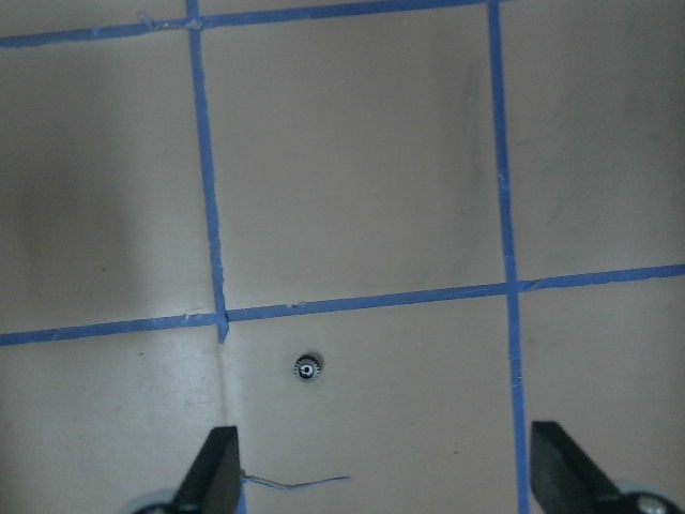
Camera view: the small black toothed bearing gear near (x=307, y=366) left or right of the gripper?
Left
What's the range from the camera to the small black toothed bearing gear near (x=307, y=366), in m?
0.421 m
